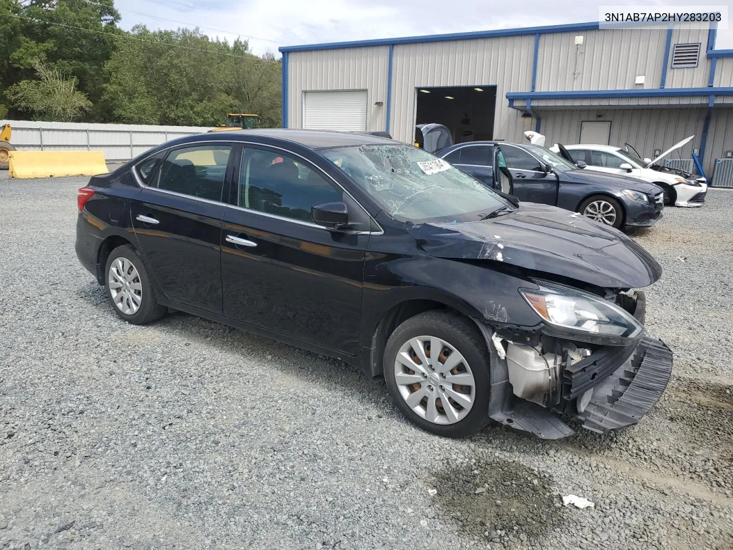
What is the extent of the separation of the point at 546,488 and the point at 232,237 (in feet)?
8.42

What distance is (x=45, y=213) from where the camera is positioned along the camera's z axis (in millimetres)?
11406

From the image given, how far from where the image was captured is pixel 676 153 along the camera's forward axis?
2036 cm

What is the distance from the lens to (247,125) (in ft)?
111

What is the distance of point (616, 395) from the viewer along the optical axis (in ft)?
11.0

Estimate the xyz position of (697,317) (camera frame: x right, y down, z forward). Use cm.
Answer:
(318, 41, 554)

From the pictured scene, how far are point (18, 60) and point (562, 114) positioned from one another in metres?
43.2

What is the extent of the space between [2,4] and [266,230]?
5362 cm

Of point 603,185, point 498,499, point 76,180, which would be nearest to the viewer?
point 498,499

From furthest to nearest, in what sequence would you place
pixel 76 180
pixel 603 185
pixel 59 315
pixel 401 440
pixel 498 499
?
pixel 76 180 → pixel 603 185 → pixel 59 315 → pixel 401 440 → pixel 498 499

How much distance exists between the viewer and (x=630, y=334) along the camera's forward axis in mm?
3090

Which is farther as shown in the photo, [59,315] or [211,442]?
[59,315]

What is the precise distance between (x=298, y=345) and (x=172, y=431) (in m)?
0.98

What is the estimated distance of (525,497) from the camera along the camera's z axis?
9.36ft

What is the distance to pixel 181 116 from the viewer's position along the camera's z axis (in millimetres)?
53219

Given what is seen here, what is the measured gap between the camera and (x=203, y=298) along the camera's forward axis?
4.38 metres

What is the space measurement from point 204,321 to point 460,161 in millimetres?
6764

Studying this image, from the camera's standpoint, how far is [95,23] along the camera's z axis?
50.2 metres

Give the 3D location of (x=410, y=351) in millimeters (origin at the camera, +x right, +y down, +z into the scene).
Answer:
(257, 449, 3391)

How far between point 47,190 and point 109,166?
37.3 feet

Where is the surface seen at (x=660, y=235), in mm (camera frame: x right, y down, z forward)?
(5228, -697, 10258)

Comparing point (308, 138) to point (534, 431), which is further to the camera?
point (308, 138)

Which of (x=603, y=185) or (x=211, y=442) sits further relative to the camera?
(x=603, y=185)
